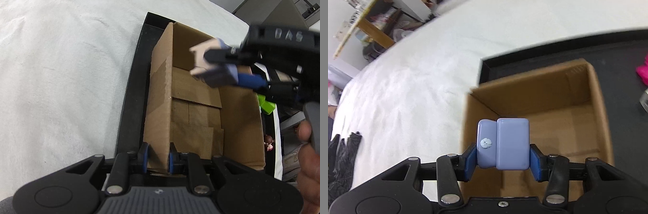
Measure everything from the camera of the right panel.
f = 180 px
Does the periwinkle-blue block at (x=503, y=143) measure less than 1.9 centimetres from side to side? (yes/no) No.
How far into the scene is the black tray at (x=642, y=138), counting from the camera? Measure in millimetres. 177 millimetres.
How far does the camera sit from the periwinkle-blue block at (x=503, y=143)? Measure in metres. 0.119 metres.
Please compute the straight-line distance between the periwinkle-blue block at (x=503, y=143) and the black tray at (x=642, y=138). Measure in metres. 0.189 metres.
